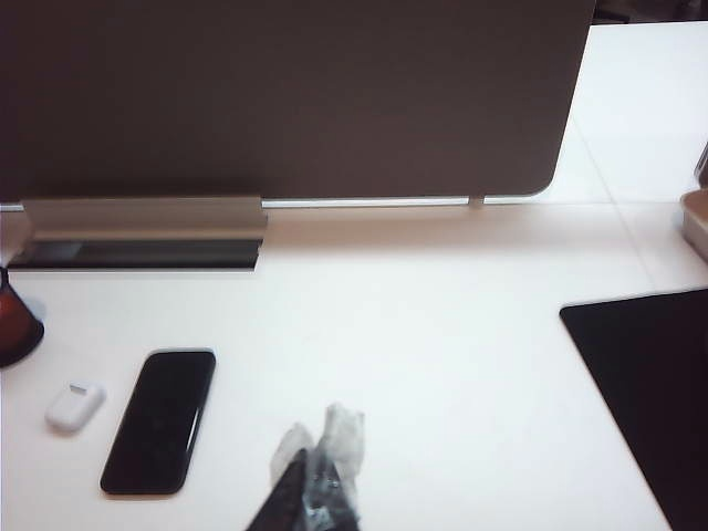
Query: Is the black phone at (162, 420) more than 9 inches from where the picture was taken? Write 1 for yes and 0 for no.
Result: 1
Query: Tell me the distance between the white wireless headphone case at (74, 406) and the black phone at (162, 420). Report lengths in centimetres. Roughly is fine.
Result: The distance is about 10 centimetres.
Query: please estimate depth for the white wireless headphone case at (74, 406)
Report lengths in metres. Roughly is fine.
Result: It's 0.55 metres away.
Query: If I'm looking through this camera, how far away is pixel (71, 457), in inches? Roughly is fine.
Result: It's 21 inches away.
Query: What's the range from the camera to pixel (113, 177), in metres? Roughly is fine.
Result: Pixel (113, 177) sits about 0.77 metres away.
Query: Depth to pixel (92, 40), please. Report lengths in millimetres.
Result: 613 millimetres or so.
